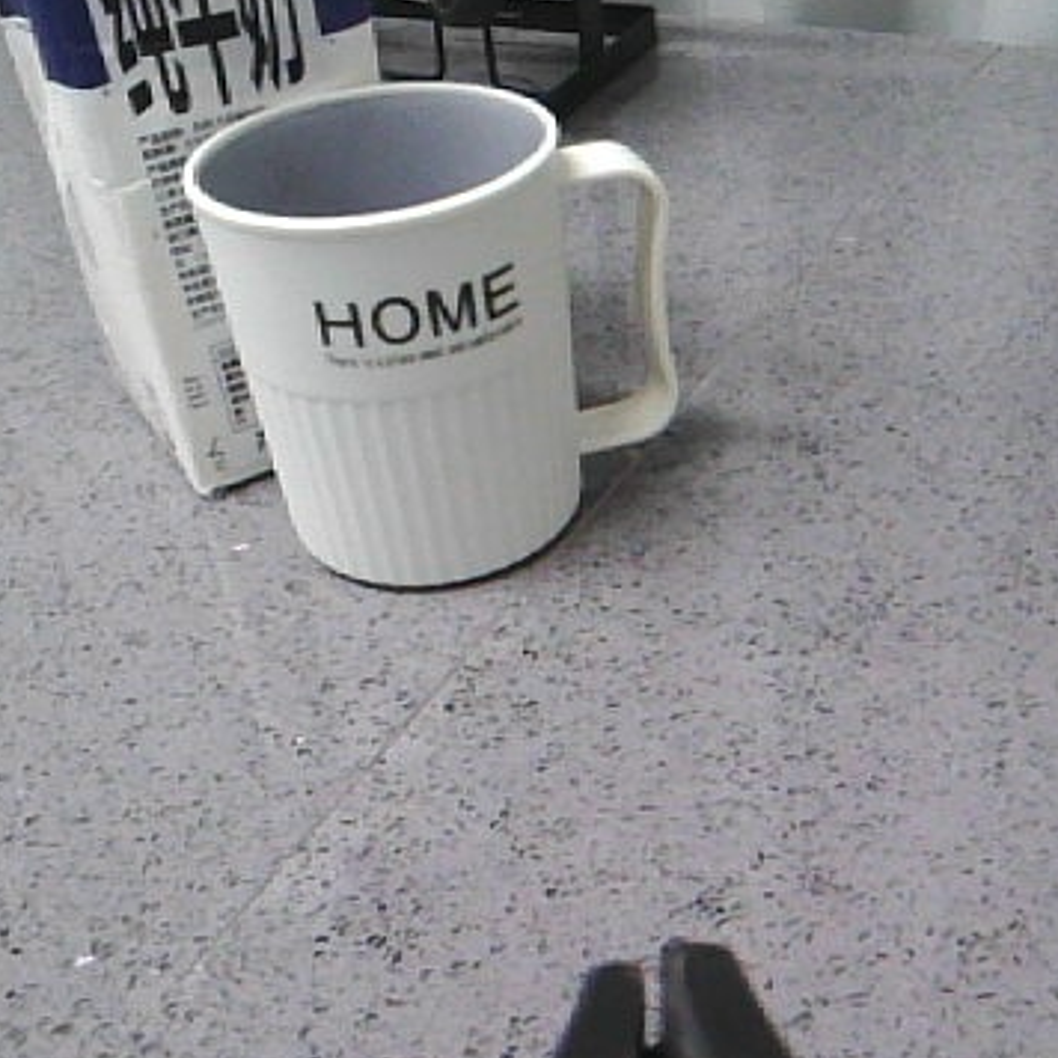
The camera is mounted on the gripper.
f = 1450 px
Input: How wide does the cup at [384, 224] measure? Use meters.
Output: 0.099
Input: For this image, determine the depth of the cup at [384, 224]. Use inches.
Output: 11.0
